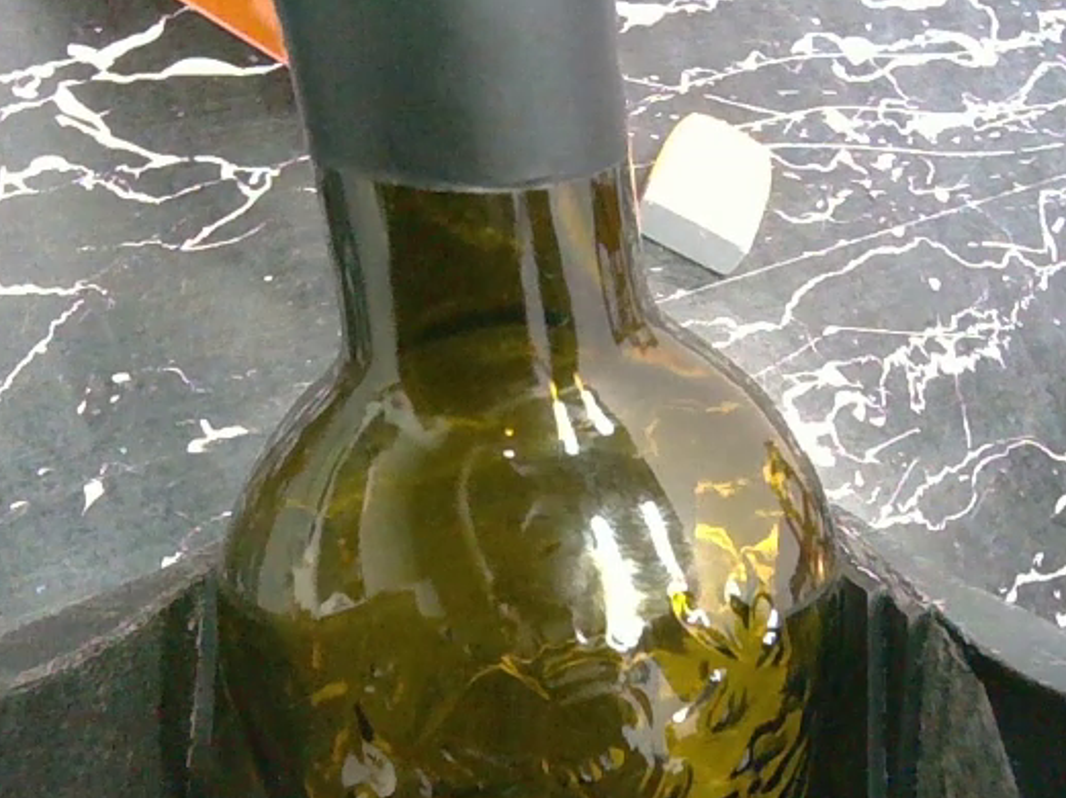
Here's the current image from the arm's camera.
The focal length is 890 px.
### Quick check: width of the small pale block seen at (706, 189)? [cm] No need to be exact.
4

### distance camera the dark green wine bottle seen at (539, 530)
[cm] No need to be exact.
8

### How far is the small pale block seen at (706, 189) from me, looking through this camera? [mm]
321

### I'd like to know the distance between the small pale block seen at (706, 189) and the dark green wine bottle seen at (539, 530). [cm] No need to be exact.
26

